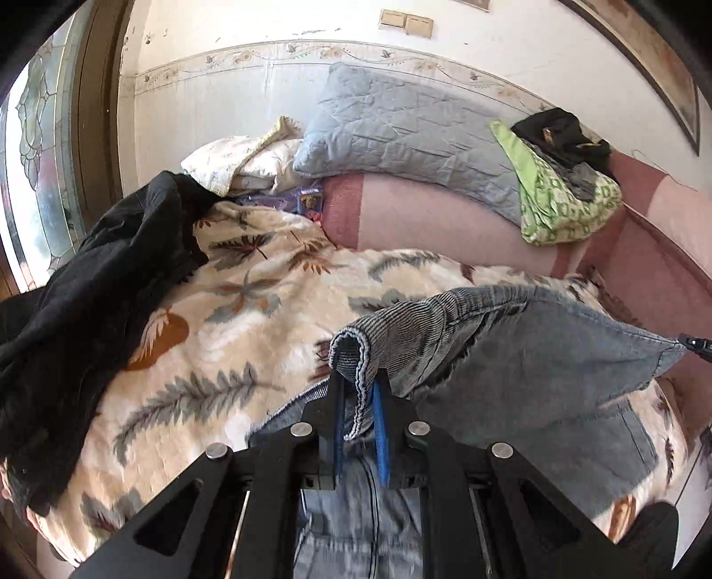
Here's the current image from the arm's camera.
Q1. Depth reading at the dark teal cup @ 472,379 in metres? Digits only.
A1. Dark teal cup not found.

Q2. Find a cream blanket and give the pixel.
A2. 266,311

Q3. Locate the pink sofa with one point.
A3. 445,218

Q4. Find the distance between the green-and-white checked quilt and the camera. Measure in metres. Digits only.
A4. 0.494

